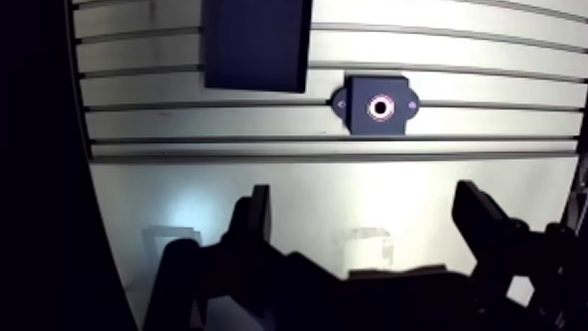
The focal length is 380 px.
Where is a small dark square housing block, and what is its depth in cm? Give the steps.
Pixel: (363, 123)
Endpoints: (373, 75), (373, 135)
Size in pixels = 135 - 75 = 60 px
Physical size ≈ 7.9 cm
Depth = focal length · physical size / size in pixels = 380 · 7.9 / 60 = 50.0 cm
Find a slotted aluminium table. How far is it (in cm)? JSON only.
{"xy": [473, 56], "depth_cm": 47.8}
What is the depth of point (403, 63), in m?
0.48
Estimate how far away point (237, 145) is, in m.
0.52
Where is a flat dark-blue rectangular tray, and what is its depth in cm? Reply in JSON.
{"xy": [254, 36], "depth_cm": 45.9}
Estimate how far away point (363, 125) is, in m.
0.49
